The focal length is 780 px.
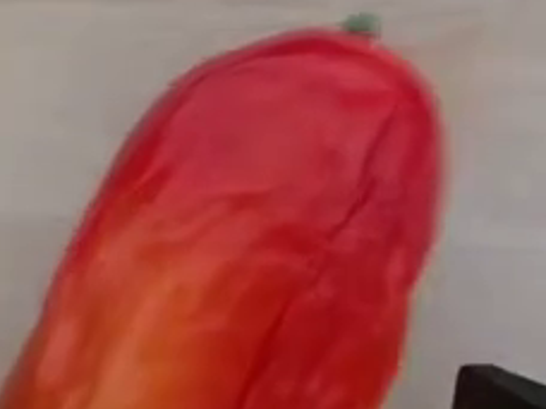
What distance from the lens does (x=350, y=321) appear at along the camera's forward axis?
11.6 centimetres

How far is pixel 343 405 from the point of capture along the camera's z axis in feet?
0.383

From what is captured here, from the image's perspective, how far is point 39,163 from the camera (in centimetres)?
16.5

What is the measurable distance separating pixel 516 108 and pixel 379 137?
0.063 meters

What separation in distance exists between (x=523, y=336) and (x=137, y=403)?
0.291 ft

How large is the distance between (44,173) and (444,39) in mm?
87

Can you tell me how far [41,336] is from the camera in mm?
115

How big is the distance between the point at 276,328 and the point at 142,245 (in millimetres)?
23

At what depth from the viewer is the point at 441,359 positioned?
0.542 feet

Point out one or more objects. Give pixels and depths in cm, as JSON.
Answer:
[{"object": "longer red-and-yellow fruit", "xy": [223, 357], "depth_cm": 11.1}]

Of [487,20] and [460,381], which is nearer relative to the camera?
[460,381]

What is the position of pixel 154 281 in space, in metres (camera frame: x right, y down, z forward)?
(-0.017, 0.011, 0.110)

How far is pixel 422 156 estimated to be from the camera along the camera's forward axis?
4.84 inches

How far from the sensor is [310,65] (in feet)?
0.398

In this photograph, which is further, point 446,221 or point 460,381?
point 446,221

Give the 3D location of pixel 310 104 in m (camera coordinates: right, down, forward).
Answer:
(0.005, -0.014, 0.118)

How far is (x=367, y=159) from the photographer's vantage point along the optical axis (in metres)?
0.118
